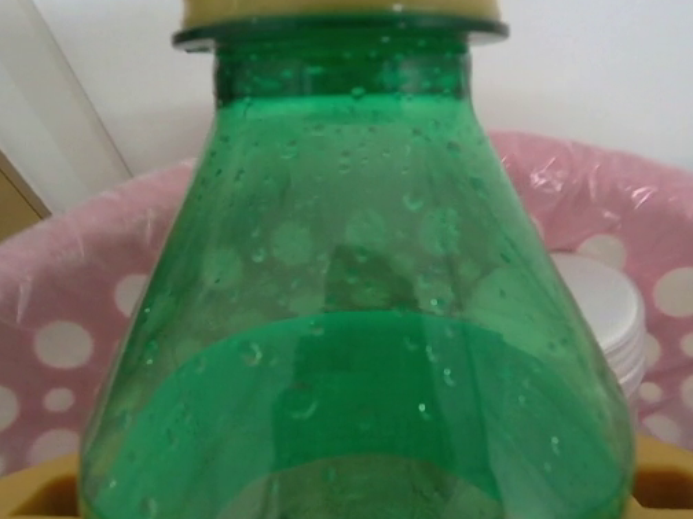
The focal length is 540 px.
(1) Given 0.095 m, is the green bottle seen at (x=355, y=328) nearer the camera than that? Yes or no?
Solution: Yes
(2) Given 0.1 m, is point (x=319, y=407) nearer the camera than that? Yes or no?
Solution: Yes
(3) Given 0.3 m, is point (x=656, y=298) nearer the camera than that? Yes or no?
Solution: Yes
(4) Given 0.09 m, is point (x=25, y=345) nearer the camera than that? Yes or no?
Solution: No
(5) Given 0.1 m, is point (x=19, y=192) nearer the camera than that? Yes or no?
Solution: No
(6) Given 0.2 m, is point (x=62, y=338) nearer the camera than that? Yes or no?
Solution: Yes
